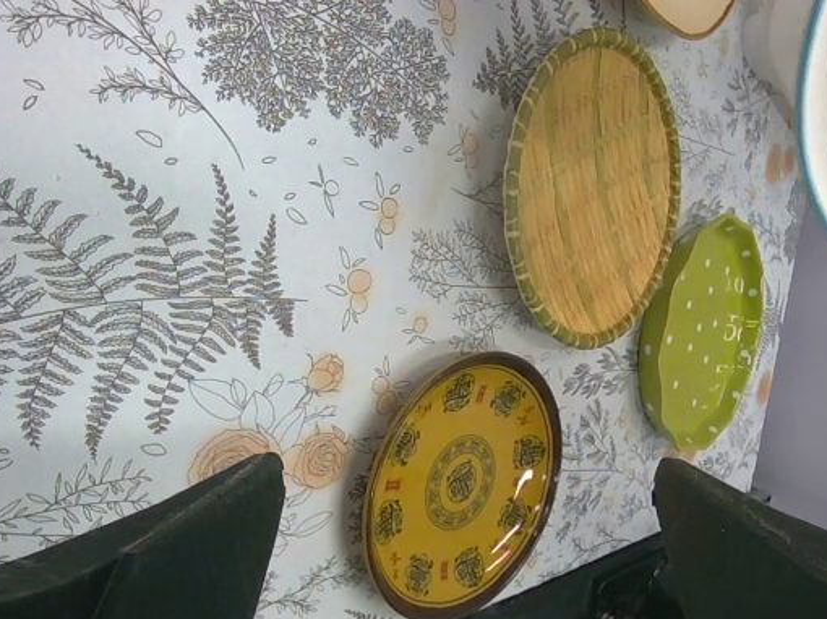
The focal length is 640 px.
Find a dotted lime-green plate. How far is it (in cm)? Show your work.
Location: (701, 324)
Endpoints: (677, 447), (724, 215)
Size in pixels = √((724 − 677)² + (447 − 215)²) = 237 px
Physical size ≈ 18.8 cm
Depth = focal length × physical size / size in pixels = 640 × 18.8 / 237 = 50.8 cm
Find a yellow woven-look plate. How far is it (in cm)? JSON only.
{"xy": [592, 170], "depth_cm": 38.0}
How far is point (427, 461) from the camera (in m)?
0.333
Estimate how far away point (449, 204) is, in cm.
31.4
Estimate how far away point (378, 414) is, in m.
0.308
